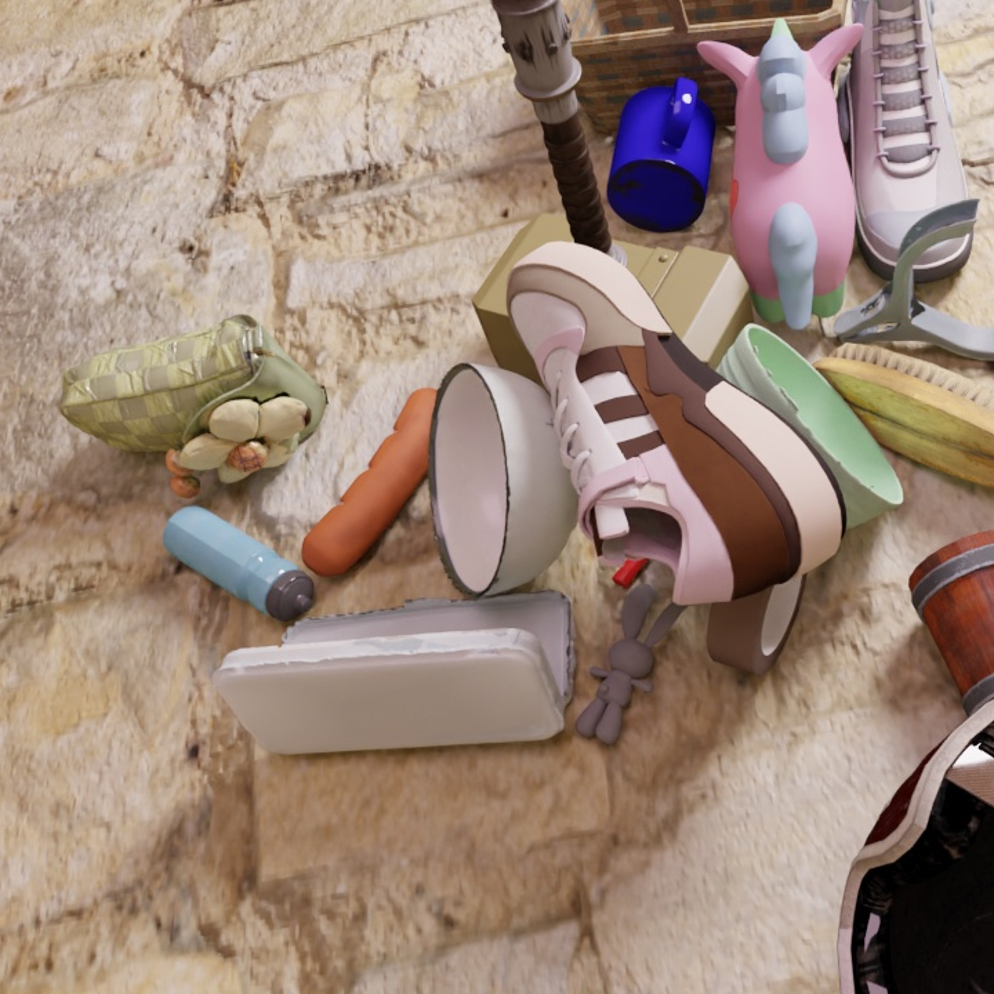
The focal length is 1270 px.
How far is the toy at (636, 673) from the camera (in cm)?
81.1
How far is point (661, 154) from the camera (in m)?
0.971
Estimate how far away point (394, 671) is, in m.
0.743
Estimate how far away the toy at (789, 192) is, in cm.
92.3
